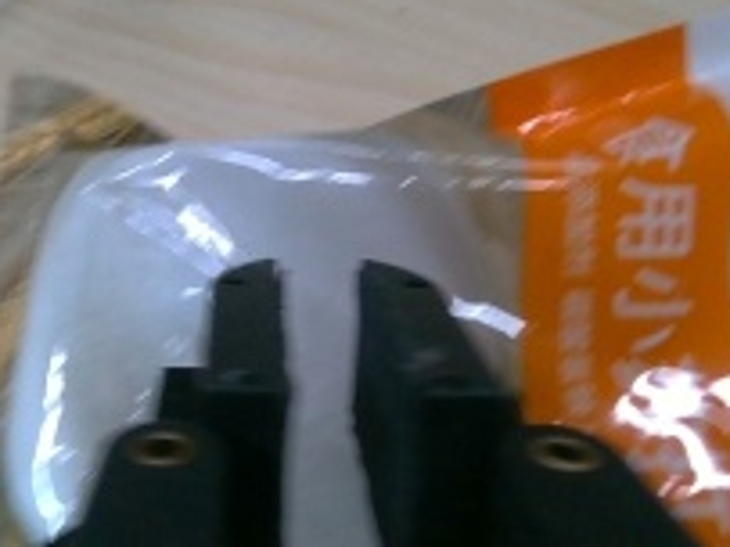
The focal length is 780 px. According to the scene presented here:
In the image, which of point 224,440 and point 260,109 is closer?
point 224,440

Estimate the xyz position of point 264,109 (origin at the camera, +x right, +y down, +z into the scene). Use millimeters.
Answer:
(-26, -42, 200)

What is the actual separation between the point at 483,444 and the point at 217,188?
7.8 centimetres

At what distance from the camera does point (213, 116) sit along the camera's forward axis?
19.8cm

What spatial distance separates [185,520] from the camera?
0.059 metres

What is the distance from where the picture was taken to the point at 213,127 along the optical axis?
0.196m

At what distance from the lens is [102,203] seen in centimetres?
13.8

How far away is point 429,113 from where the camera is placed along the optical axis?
19.7 cm

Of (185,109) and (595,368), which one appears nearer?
(595,368)

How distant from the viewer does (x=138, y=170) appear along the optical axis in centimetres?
13.8

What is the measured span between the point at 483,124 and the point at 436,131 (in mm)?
11

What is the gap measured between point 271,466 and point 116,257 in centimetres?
7.3

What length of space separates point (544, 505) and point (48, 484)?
8.5 cm

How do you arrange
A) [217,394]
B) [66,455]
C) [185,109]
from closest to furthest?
1. [217,394]
2. [66,455]
3. [185,109]

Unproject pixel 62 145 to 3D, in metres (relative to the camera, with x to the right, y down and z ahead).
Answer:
(-0.063, -0.027, 0.155)

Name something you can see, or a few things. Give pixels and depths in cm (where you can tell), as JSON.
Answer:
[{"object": "brown packet", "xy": [19, 250], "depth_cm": 15.2}, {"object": "white packet", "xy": [631, 250]}]

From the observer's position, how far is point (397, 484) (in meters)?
0.077

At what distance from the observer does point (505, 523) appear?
69 millimetres
